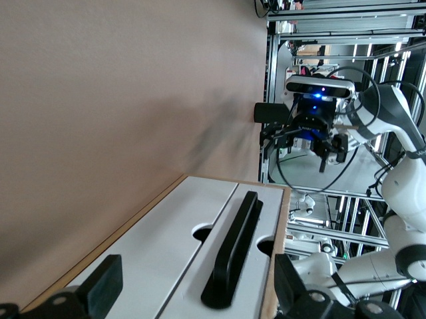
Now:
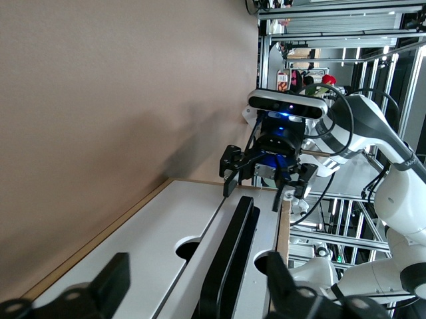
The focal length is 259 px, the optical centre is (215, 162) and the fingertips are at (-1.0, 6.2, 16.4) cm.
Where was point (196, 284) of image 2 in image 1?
[210, 260]
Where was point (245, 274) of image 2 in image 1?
[249, 252]
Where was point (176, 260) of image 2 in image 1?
[194, 241]
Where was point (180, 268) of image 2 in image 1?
[197, 247]
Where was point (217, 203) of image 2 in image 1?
[227, 196]
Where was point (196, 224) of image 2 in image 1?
[209, 213]
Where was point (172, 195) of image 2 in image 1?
[187, 189]
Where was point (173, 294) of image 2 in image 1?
[193, 265]
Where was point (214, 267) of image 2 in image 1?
[224, 247]
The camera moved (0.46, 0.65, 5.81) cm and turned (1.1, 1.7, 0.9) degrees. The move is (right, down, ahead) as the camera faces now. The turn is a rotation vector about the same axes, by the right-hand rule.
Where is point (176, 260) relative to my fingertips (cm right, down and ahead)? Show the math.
In image 1: (194, 241)
Lens distortion: small
Without the rotation = (194, 241) rotated by (-1.1, -1.7, -0.9) degrees = (187, 247)
Parallax in y = 247 − 260 = -13 px
Pixels from centre = 247 − 162 = 85 px
Depth = (focal length × move down − pixels from centre × move ahead) ÷ parallax = (259 × 0.65 − 85 × 5.81) ÷ (-13) = (168.35 − 493.85) ÷ (-13) = -325.5 ÷ (-13) = 25.0 cm
Right of the camera = (x − centre x) × depth ÷ focal length = (176 − 215) × 25.0 ÷ 259 = -3.8 cm
Down from the camera = (y − centre y) × depth ÷ focal length = (260 − 162) × 25.0 ÷ 259 = 9.5 cm
Offset = (right, down, depth) − fingertips = (-3.8, 9.5, 25.0) − (-1.0, 6.2, 16.4) = (-2.8, 3.3, 8.6) cm
Is that point where the fingertips would close? no
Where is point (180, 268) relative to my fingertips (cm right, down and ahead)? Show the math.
In image 1: (197, 247)
Lens distortion: small
Without the rotation = (197, 247) rotated by (-1.1, -1.7, -0.9) degrees = (191, 253)
Parallax in y = 253 − 268 = -15 px
Pixels from centre = 253 − 162 = 91 px
Depth = (focal length × move down − pixels from centre × move ahead) ÷ parallax = (259 × 0.65 − 91 × 5.81) ÷ (-15) = (168.35 − 528.71) ÷ (-15) = -360.36 ÷ (-15) = 24.0 cm
Right of the camera = (x − centre x) × depth ÷ focal length = (180 − 215) × 24.0 ÷ 259 = -3.2 cm
Down from the camera = (y − centre y) × depth ÷ focal length = (268 − 162) × 24.0 ÷ 259 = 9.8 cm
Offset = (right, down, depth) − fingertips = (-3.2, 9.8, 24.0) − (-1.0, 6.2, 16.4) = (-2.2, 3.6, 7.6) cm
Is that point where the fingertips would close? no
